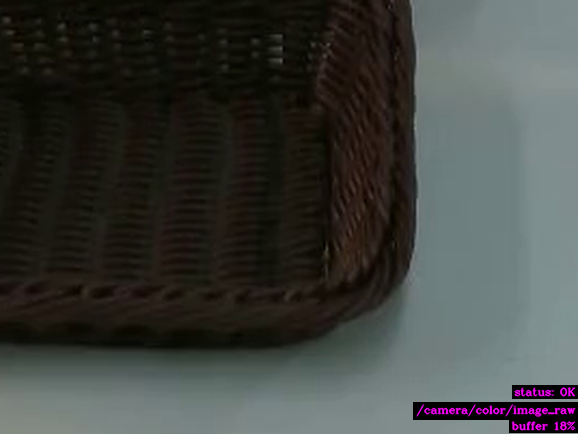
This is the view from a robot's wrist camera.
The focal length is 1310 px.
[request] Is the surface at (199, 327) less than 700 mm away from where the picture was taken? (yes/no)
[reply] yes
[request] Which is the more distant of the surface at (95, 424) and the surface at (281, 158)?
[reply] surface at (281, 158)
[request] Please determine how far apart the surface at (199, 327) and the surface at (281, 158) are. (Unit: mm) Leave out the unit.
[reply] 124
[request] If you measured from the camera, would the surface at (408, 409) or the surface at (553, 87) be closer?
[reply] surface at (408, 409)
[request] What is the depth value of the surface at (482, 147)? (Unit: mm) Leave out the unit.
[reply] 572
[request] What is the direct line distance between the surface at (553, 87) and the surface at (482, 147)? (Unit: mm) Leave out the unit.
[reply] 52
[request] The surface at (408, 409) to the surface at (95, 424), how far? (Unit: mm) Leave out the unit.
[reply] 114
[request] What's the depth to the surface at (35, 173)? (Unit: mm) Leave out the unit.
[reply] 549
